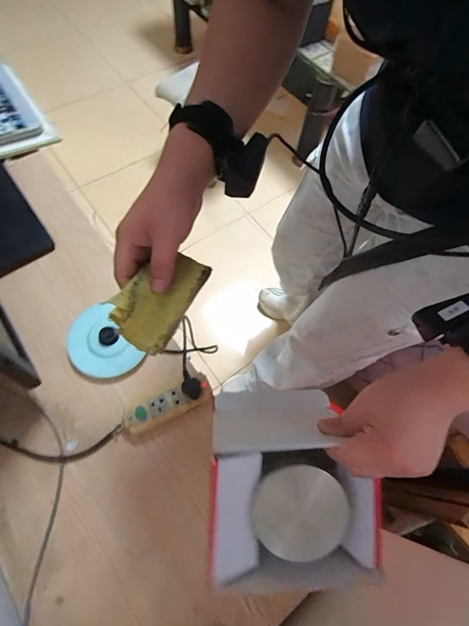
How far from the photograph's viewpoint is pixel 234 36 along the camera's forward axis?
33.7 cm

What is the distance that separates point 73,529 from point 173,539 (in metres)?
0.161

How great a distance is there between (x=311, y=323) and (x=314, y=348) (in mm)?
59

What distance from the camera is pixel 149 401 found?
1.873ft

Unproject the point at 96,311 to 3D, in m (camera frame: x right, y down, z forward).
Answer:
(-0.274, -0.002, 0.654)

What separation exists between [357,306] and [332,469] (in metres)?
0.261

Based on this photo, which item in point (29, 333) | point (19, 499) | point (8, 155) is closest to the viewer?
point (19, 499)

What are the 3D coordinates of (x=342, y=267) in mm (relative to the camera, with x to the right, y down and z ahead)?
(190, -80, 578)

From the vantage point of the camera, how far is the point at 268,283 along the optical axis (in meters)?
1.450

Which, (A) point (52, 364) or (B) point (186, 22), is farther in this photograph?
(B) point (186, 22)

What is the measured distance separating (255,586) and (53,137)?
107.6cm

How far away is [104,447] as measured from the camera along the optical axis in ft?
1.861

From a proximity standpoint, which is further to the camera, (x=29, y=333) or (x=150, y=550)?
(x=29, y=333)

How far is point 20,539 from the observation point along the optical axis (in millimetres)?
507

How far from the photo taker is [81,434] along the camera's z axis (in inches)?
22.59

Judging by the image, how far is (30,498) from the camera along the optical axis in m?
0.525

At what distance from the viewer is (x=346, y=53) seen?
1.058 m

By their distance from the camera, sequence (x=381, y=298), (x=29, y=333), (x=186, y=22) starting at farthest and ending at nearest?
(x=186, y=22)
(x=29, y=333)
(x=381, y=298)

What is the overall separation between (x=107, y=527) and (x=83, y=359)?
0.276 m

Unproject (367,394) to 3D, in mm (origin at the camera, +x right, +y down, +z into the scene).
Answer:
(129, 79, 320)

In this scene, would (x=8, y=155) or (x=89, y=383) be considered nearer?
(x=89, y=383)

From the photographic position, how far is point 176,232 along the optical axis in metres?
0.306

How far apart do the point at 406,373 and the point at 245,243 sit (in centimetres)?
116.8
